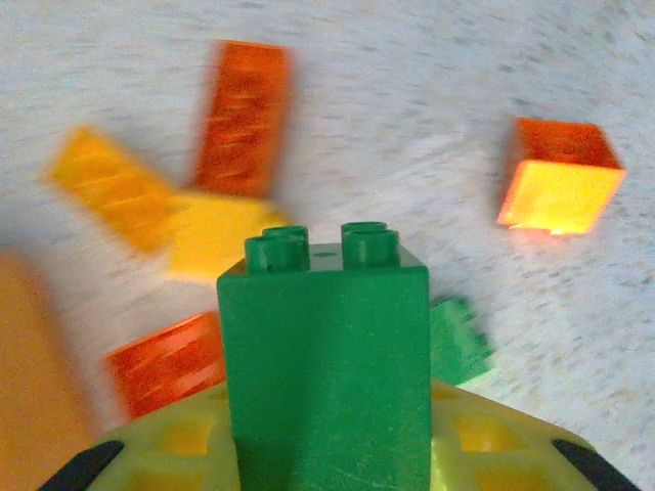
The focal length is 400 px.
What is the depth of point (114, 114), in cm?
19.3
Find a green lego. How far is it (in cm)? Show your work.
Location: (325, 349)
Opposite edges: (225, 358), (429, 356)
Apparent span = sqrt((429 - 225)^2 + (358 - 356)^2) = 204 px
True span ≈ 3.2 cm
Depth = focal length * true span / apparent span = 400 * 3.2 / 204 = 6.3 cm
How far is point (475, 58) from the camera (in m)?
0.17
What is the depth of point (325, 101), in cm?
17.7
